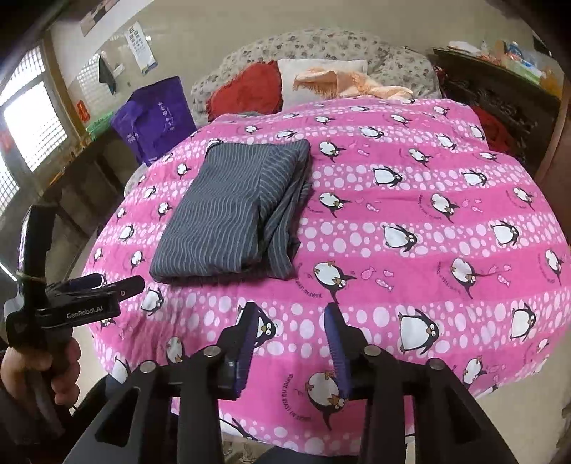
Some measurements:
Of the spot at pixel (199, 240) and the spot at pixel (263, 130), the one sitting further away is the spot at pixel (263, 130).
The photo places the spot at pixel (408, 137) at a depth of 37.8 cm.
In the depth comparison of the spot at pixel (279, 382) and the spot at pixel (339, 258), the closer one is the spot at pixel (279, 382).
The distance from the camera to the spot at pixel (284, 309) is 25.1 cm.
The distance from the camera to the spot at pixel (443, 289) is 22.1 cm.
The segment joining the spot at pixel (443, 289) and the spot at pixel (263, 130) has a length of 52.1 cm.
